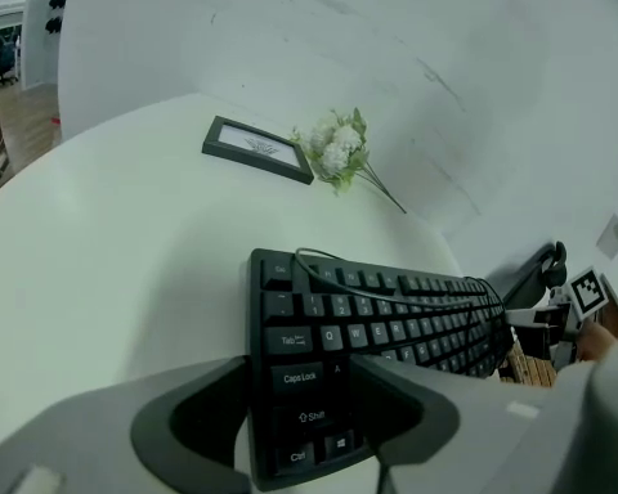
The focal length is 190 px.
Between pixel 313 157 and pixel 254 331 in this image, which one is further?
pixel 313 157

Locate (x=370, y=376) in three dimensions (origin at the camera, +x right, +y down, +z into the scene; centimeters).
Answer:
(2.6, 5.2, 6.8)

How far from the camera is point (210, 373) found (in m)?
0.059

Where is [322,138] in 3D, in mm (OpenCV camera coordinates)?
(23, -180, 302)

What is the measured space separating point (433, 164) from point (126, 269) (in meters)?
0.605

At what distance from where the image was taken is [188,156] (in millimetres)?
192

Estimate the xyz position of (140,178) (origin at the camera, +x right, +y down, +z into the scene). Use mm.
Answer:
(-156, -69, 143)

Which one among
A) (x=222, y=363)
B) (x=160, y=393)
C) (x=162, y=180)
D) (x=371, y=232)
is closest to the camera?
(x=160, y=393)

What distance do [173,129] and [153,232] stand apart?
184 millimetres

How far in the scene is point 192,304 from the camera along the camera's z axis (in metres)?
0.111

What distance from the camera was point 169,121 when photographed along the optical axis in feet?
0.711

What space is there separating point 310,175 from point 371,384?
26.5 cm

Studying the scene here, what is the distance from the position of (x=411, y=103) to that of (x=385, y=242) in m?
0.332

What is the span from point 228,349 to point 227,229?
0.099 m

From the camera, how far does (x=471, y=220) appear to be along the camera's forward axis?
0.545 meters

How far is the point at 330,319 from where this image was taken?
0.105m

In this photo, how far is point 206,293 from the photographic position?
12.0 cm

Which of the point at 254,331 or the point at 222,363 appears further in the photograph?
the point at 254,331

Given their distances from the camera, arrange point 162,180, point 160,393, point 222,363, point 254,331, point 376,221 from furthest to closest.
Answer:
point 376,221 → point 162,180 → point 254,331 → point 222,363 → point 160,393

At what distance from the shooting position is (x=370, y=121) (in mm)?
394

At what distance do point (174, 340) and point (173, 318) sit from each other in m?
0.014

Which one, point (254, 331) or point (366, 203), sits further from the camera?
point (366, 203)

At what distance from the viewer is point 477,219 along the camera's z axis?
21.23 inches
